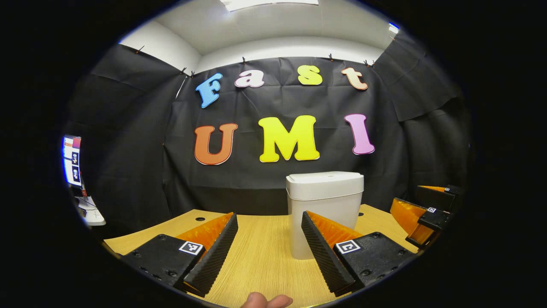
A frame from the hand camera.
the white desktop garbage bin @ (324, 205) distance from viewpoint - 10.0 inches
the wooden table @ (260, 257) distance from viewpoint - 11.6 inches
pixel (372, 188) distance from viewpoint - 25.4 inches
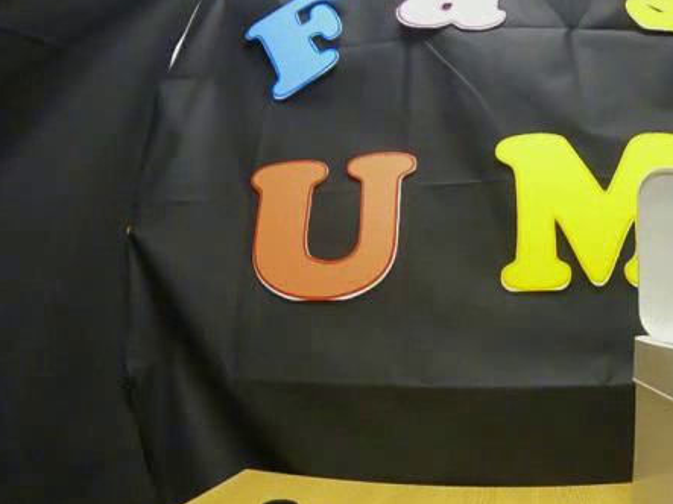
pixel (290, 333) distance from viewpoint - 30.6 inches
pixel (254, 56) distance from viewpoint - 37.8 inches
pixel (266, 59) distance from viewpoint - 37.4 inches
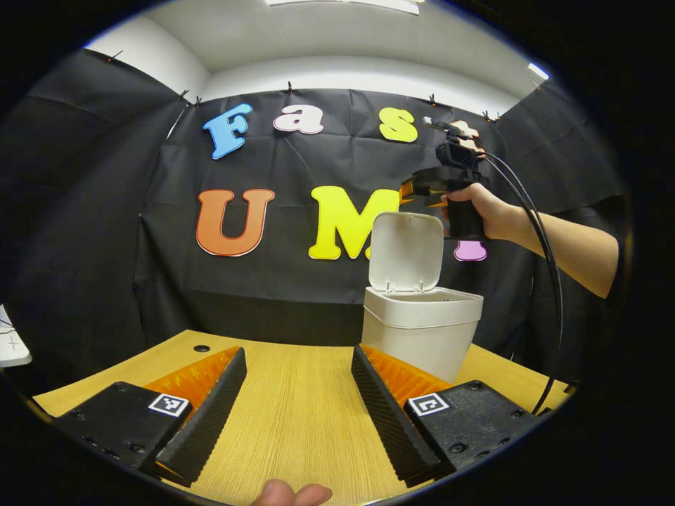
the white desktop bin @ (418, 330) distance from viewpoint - 11.5 inches
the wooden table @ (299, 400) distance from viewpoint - 13.9 inches
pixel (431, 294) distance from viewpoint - 18.9 inches
